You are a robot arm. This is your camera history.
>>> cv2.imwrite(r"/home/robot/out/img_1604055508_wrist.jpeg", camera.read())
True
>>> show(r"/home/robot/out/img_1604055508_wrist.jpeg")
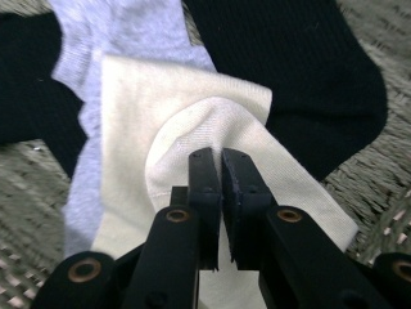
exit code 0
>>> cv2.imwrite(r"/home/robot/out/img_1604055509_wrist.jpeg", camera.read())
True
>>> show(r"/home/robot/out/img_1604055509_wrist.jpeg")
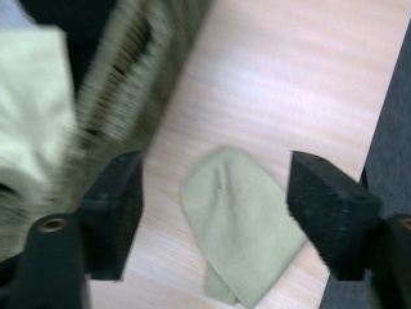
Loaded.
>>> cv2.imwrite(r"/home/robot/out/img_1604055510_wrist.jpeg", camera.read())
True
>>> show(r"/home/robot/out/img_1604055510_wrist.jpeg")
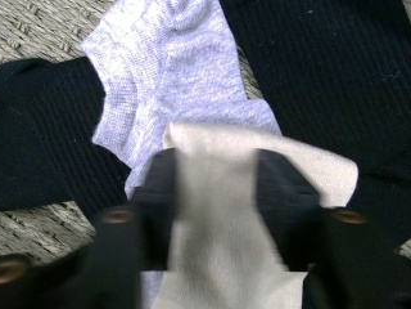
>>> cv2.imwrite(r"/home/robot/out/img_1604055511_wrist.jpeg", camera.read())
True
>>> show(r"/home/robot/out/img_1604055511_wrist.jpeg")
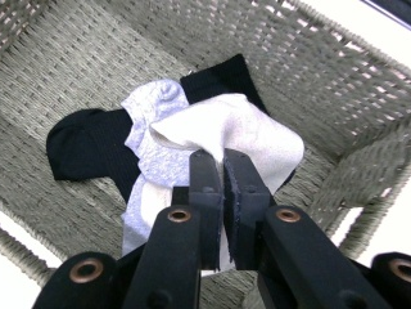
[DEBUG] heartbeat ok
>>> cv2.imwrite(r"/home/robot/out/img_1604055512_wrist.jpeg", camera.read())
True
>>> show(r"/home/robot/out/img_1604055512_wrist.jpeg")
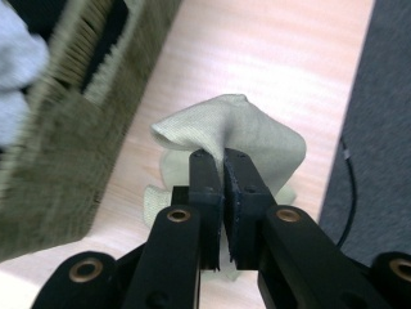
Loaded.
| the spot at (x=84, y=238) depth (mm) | 222 |
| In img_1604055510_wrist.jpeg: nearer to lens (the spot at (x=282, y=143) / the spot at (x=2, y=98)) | spot at (x=282, y=143) |
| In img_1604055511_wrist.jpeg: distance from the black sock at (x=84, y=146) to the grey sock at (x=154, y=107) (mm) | 83 |
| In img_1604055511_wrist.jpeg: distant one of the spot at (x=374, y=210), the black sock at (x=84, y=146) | black sock at (x=84, y=146) |
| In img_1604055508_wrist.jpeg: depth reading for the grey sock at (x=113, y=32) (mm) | 142 |
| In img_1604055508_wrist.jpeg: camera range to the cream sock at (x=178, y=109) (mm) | 111 |
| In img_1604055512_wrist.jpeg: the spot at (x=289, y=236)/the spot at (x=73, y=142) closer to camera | spot at (x=289, y=236) |
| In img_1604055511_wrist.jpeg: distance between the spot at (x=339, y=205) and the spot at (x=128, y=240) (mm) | 189 |
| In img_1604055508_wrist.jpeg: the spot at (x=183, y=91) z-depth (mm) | 109 |
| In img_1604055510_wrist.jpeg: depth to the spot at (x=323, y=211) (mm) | 71 |
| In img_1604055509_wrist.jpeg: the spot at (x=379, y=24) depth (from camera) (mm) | 240 |
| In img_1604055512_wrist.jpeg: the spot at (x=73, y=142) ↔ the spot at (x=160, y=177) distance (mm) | 88 |
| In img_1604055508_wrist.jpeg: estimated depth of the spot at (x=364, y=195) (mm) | 161 |
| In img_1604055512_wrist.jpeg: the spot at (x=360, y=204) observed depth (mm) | 831 |
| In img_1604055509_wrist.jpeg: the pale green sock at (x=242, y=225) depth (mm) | 225 |
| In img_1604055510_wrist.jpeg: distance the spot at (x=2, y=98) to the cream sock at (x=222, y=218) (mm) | 123 |
